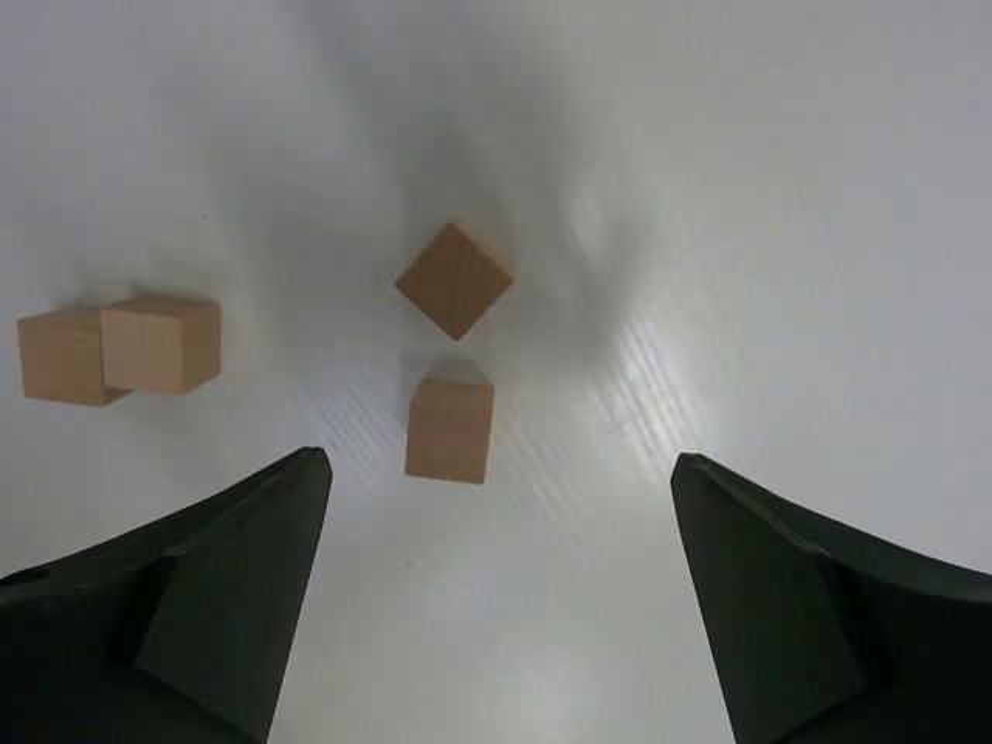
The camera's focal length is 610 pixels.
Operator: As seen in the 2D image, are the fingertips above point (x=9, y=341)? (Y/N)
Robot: N
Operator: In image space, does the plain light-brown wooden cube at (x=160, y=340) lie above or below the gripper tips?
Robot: above
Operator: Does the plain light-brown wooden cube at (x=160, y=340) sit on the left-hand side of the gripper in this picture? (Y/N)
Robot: Y
